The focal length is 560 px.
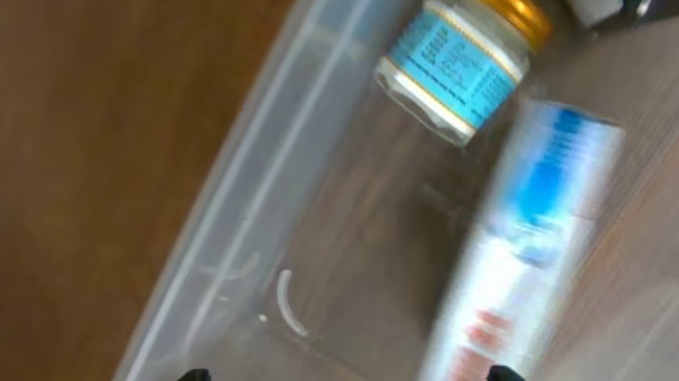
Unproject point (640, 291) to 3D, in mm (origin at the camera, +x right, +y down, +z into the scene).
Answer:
(122, 41, 220)

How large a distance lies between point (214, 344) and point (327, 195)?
0.092 m

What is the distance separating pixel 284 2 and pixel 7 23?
13.7cm

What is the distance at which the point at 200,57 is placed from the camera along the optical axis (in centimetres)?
24.7

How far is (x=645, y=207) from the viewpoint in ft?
0.707

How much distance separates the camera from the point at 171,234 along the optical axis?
0.262 m

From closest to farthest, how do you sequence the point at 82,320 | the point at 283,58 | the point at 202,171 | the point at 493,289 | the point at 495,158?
1. the point at 283,58
2. the point at 493,289
3. the point at 495,158
4. the point at 202,171
5. the point at 82,320

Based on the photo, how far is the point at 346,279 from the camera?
246mm

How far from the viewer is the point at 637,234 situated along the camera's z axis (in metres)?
0.218

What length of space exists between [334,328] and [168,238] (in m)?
0.088

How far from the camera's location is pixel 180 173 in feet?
0.841

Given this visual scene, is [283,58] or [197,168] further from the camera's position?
[197,168]

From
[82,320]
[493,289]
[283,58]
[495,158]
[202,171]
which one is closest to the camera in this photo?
[283,58]

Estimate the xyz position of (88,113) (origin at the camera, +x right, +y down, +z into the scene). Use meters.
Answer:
(-0.117, -0.036, 0.263)

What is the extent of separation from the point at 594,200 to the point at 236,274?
14.2 cm

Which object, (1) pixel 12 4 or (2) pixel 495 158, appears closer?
(2) pixel 495 158

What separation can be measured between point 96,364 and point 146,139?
119 mm

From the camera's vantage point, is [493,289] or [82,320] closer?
[493,289]

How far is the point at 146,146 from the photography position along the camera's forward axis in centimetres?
25.8

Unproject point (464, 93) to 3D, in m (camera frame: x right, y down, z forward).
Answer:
(0.041, -0.032, 0.181)

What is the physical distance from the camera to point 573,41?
21.3cm

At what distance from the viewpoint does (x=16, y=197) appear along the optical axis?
10.92 inches

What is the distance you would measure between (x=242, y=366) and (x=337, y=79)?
5.96 inches
